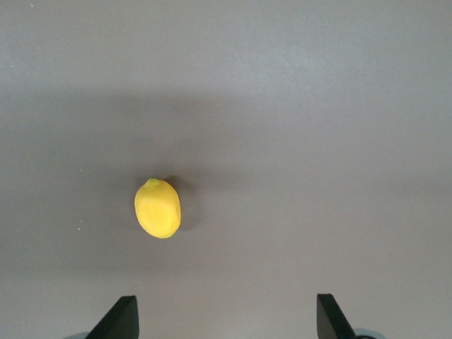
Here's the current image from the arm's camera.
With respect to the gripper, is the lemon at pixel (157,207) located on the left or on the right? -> left
